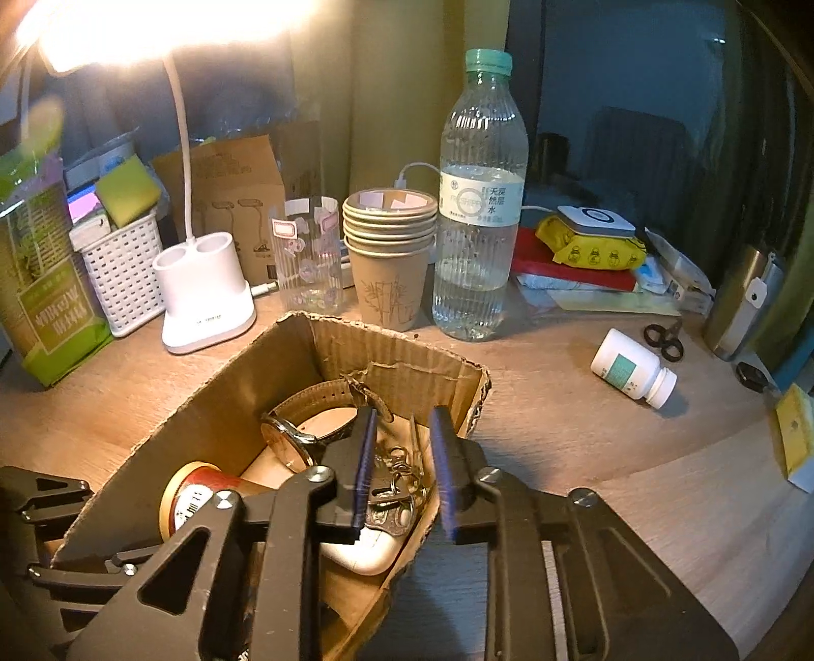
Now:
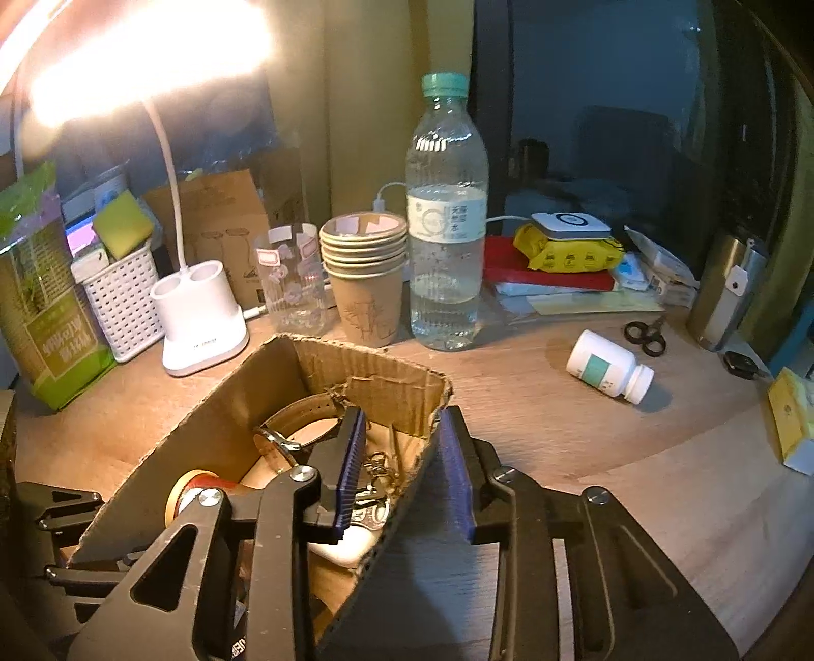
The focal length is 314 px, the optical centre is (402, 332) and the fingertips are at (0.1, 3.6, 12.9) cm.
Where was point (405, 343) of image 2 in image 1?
[426, 329]
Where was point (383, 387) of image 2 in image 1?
[408, 376]
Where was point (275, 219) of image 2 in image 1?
[291, 191]
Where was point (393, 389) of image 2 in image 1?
[420, 379]
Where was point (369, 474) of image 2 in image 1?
[390, 471]
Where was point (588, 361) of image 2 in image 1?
[614, 361]
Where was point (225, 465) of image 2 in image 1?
[227, 456]
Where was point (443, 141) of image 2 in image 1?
[486, 119]
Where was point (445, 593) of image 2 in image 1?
[462, 603]
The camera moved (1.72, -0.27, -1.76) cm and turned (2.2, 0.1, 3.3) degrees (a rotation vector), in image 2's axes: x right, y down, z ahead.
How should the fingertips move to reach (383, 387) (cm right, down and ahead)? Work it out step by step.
In image 1: (408, 376)
Lens distortion: small
With the camera's turn undone = (408, 376) rotated by (-2.2, -0.1, -3.3) degrees = (410, 388)
Shift in x = 410 - 383 = 27 px
Pixels from centre = 410 - 402 = 8 px
Depth = (focal length · move right - pixels from centre · move ahead) / shift = (314 · 1.72 - 8 · (-1.76)) / 27 = (540.08 - (-14.08)) / 27 = 554.16 / 27 = 20.5 cm
Right of the camera = (x - centre x) · depth / focal length = (383 - 402) · 20.5 / 314 = -1.2 cm
Down from the camera = (y - centre y) · depth / focal length = (387 - 332) · 20.5 / 314 = 3.6 cm
Offset = (right, down, depth) - fingertips = (-1.2, 3.6, 20.5) - (0.1, 3.6, 12.9) = (-1.3, 0.0, 7.6) cm
Is that point where the fingertips would close? no
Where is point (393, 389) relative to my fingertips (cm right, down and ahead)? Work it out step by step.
In image 1: (420, 379)
Lens distortion: small
With the camera's turn undone = (420, 379) rotated by (-2.2, -0.1, -3.3) degrees = (423, 390)
Shift in x = 423 - 393 = 30 px
Pixels from centre = 423 - 402 = 21 px
Depth = (focal length · move right - pixels from centre · move ahead) / shift = (314 · 1.72 - 21 · (-1.76)) / 30 = (540.08 - (-36.96)) / 30 = 577.04 / 30 = 19.2 cm
Right of the camera = (x - centre x) · depth / focal length = (393 - 402) · 19.2 / 314 = -0.6 cm
Down from the camera = (y - centre y) · depth / focal length = (389 - 332) · 19.2 / 314 = 3.5 cm
Offset = (right, down, depth) - fingertips = (-0.6, 3.5, 19.2) - (0.1, 3.6, 12.9) = (-0.7, -0.1, 6.3) cm
Is that point where the fingertips would close? no
